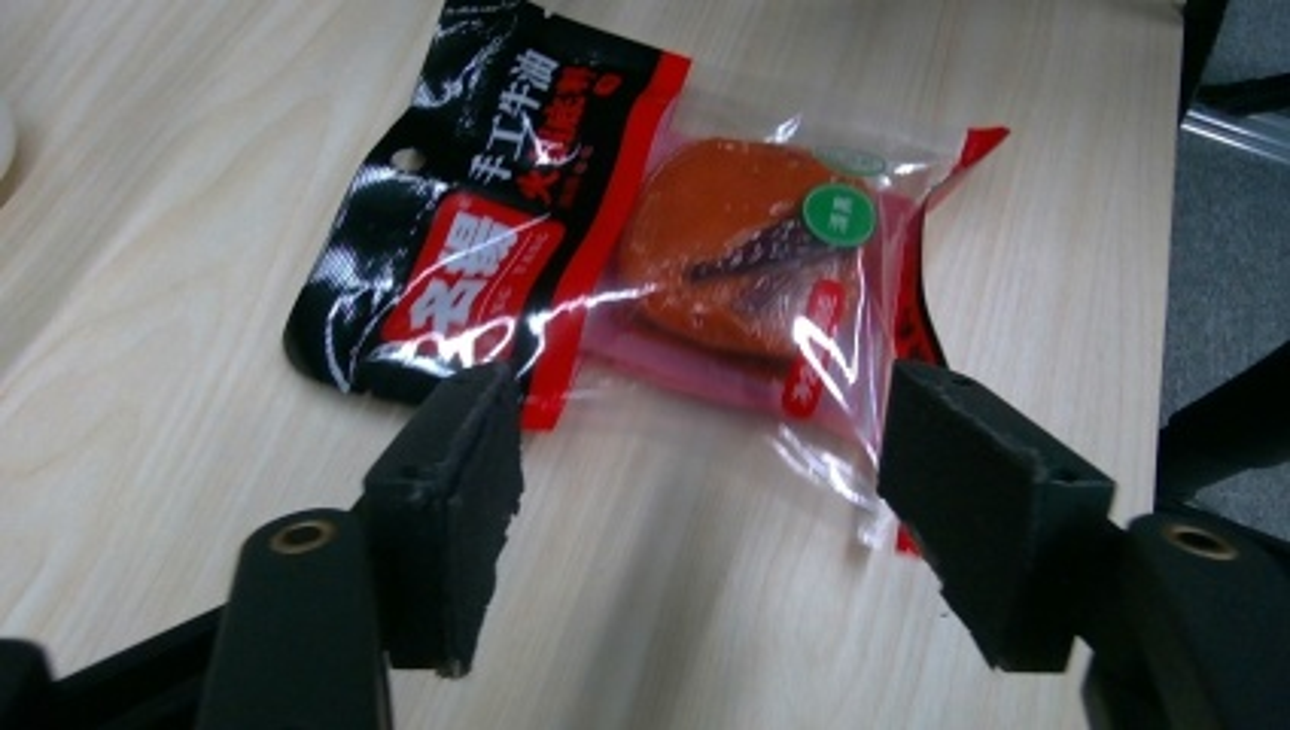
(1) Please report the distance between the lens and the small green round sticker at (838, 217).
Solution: Somewhere near 15.4 cm.
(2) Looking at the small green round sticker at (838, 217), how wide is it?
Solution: 1.8 cm, roughly.
